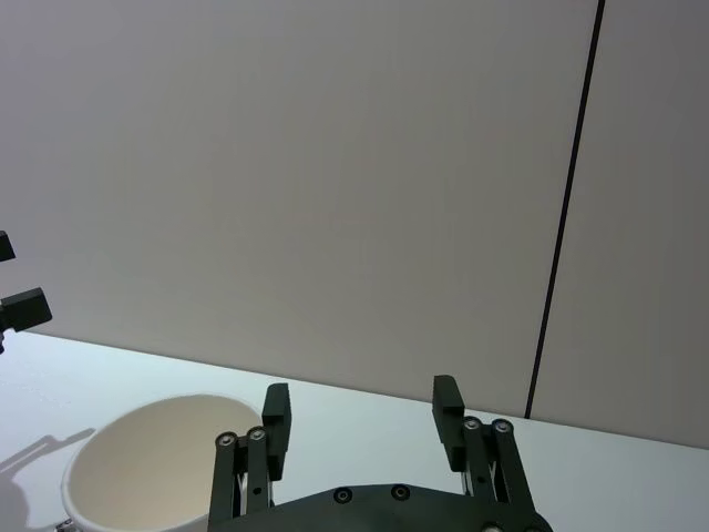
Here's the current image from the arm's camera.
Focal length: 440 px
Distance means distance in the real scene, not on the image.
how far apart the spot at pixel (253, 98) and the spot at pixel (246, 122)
2.1 cm.
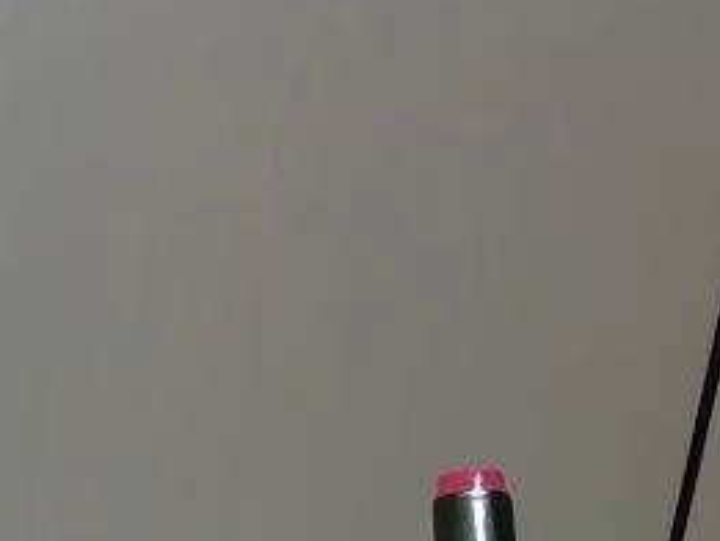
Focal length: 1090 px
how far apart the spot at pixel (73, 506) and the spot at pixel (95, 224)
8.6 cm.
